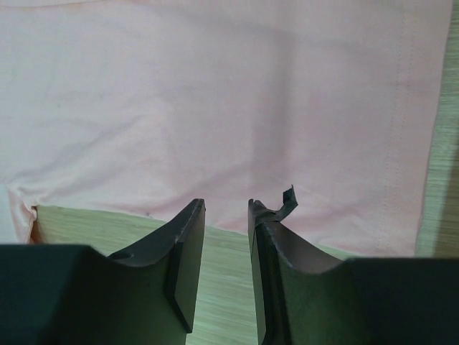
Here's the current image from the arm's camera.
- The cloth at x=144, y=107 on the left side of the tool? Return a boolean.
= true
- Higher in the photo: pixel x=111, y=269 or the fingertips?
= the fingertips
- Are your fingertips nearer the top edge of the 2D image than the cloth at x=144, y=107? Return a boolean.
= false
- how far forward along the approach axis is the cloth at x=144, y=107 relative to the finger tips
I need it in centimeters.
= 12.5
